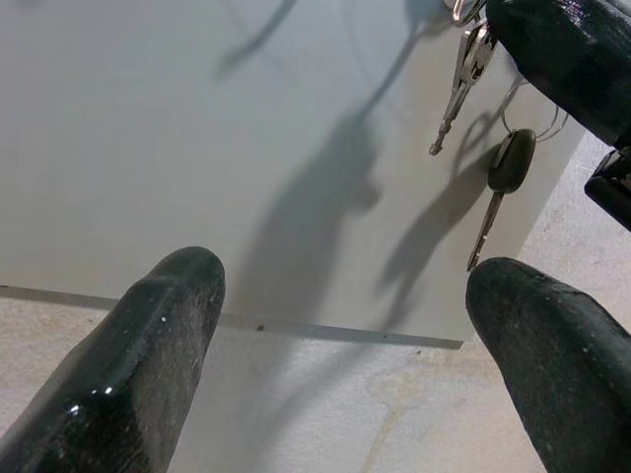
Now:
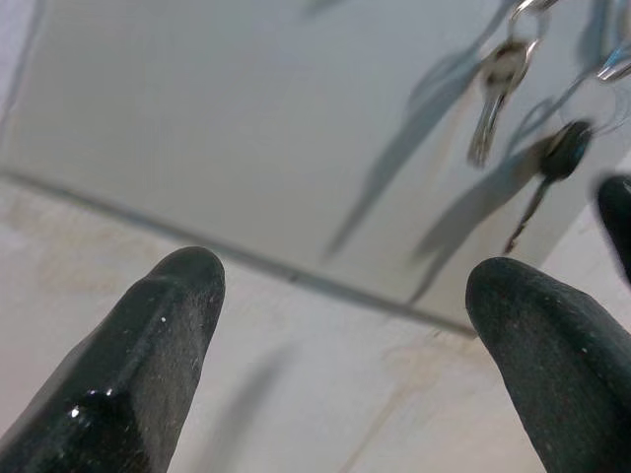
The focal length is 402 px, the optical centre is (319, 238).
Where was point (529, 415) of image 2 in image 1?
on the gripper
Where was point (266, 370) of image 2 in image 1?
[251, 417]
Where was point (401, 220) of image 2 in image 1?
[360, 252]
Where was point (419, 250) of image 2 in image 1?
[384, 277]
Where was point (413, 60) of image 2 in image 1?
[342, 99]
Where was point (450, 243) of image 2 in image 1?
[414, 265]
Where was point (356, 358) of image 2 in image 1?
[341, 389]
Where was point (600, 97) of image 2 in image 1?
[538, 102]
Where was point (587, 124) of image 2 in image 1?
[529, 131]
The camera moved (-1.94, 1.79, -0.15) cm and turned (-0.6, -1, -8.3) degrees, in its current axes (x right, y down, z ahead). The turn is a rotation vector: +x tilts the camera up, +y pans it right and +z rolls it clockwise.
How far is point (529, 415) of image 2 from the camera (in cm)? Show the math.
Match in image 1: it moves with the camera, so can't triangulate
Depth ≈ 7.8 cm
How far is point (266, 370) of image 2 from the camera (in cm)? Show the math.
Match in image 1: (251, 417)
Lens distortion: small
Corrected for the turn = (251, 417) rotated by (0.6, 1, 8.3) degrees = (234, 400)
Disparity in x = 234 - 266 = -32 px
Pixels from centre = 234 - 319 = -85 px
Depth = (focal length · move right - pixels from centre · move ahead) / disparity = (402 · (-1.94) - (-85) · (-0.15)) / (-32) = (-779.88 - 12.75) / (-32) = -792.63 / (-32) = 24.8 cm
